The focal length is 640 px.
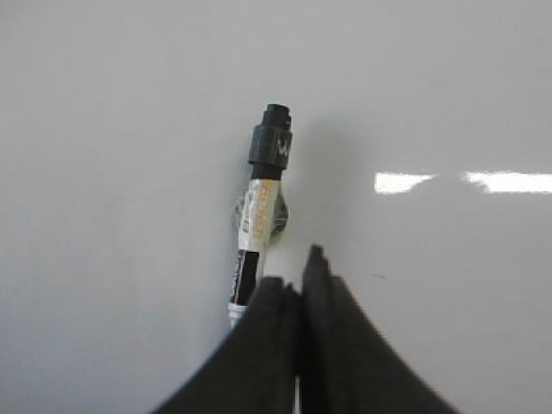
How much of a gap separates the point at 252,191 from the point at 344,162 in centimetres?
5.8

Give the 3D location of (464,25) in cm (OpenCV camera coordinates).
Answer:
(10.7, -10.3, 36.1)

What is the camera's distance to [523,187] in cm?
35.6

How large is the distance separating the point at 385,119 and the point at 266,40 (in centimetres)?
8.2

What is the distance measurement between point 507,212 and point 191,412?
1.029 ft

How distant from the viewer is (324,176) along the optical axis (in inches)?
14.41

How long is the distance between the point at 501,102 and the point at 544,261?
0.09m

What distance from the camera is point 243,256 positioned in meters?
0.34

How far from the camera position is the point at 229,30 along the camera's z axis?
37.0cm

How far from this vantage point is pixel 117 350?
1.226 feet

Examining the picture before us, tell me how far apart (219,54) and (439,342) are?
8.01 inches

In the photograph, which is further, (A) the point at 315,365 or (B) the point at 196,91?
(B) the point at 196,91

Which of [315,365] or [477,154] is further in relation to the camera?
[477,154]

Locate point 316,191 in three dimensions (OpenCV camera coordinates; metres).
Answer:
(0.023, -0.009, 0.366)

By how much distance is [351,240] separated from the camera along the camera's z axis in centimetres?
36.4

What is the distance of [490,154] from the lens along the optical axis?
35.8 centimetres

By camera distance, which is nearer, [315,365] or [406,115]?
[315,365]

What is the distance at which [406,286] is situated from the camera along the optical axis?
1.182 ft

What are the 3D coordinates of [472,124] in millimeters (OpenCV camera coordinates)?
(111, -47, 360)

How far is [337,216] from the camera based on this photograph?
365mm

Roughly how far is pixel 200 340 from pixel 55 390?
86 mm
